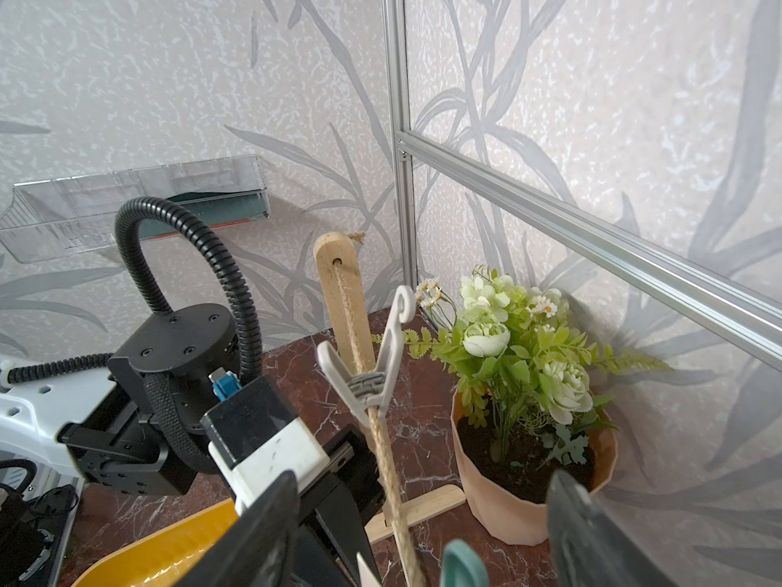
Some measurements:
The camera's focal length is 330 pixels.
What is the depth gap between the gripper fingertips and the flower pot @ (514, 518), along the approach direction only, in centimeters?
About 17.7 centimeters.

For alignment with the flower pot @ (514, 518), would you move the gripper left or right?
Right.

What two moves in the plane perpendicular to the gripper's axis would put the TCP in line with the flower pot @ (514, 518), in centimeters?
Right: 10.9 centimeters, then down: 30.6 centimeters.

